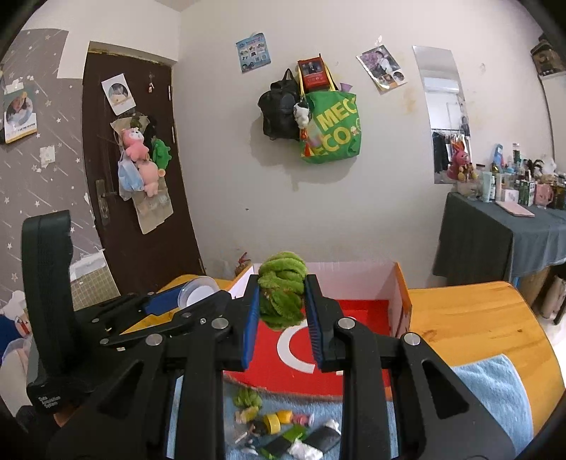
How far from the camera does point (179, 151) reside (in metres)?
1.522

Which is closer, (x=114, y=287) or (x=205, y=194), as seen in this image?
(x=114, y=287)

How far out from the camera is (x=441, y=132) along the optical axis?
0.930 m

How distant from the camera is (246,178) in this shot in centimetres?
141.7

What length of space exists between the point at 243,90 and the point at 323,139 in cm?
65.9

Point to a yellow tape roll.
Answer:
(272, 423)

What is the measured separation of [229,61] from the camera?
116.8 cm

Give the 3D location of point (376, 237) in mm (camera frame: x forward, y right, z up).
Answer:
(1266, 588, -72)

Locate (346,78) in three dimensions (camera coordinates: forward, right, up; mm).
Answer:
(1012, 374, 850)

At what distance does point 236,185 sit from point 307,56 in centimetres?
98.4

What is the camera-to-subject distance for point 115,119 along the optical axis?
3.061 feet

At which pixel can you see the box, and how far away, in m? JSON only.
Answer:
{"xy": [398, 283], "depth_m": 0.305}

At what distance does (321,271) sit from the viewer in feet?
1.297

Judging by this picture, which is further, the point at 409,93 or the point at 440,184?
the point at 440,184

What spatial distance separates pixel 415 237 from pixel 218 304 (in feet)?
4.440

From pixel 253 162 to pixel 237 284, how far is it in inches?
44.53

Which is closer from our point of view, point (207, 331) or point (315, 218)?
point (207, 331)

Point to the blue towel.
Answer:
(495, 389)

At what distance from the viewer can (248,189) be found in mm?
1439

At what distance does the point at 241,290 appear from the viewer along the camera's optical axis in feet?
1.246
